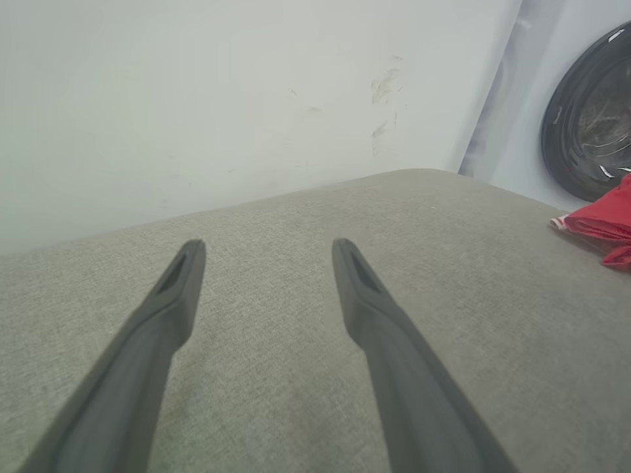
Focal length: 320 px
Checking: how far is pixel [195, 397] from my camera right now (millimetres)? Approx. 142 millimetres
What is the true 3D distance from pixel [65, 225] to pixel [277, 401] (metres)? Approx. 0.370 metres
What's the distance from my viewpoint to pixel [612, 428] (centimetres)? Approx. 16.9 centimetres
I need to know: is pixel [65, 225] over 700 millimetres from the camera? No
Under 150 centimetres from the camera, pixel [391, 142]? Yes
